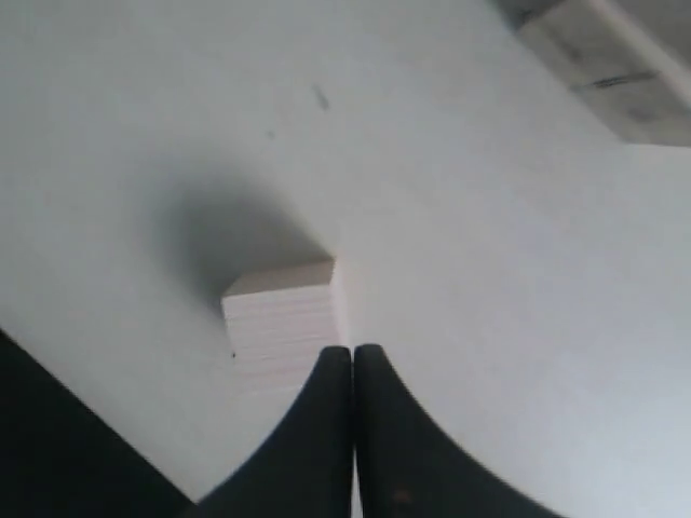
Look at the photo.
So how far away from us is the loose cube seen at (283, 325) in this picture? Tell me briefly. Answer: Depth: 23.5 centimeters.
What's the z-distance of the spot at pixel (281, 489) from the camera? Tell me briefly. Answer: Approximately 6.7 centimeters.
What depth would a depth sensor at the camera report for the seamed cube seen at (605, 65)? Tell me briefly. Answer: It's 21.2 centimeters away.
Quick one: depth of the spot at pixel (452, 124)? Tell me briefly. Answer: 26.9 centimeters.
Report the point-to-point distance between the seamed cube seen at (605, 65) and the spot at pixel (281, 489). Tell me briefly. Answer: Approximately 20.8 centimeters.
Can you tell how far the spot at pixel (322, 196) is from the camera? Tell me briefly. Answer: It's about 27.5 centimeters away.
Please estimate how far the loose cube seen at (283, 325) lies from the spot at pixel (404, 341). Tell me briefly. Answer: Roughly 8.2 centimeters in a straight line.
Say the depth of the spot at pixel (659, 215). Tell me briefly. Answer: Somewhere near 27.6 centimeters.
